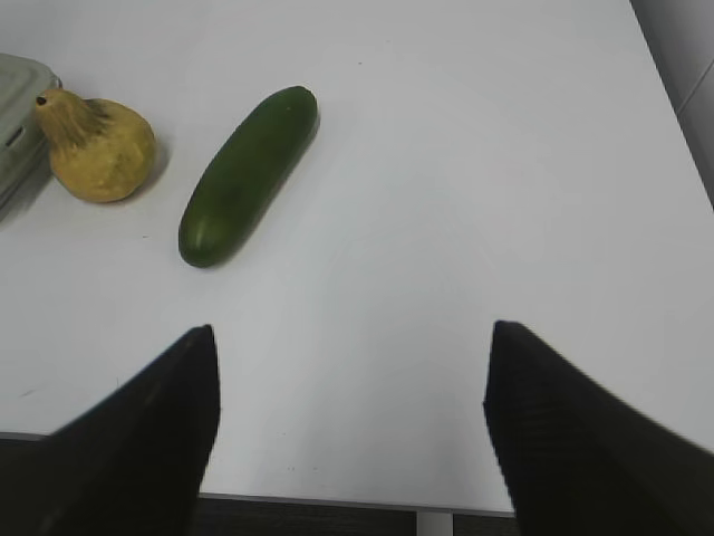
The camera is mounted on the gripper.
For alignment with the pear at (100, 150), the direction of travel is left.
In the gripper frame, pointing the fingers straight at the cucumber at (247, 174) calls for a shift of 71 millimeters to the left and 41 millimeters down.
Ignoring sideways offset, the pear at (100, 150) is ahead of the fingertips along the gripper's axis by 277 millimeters.
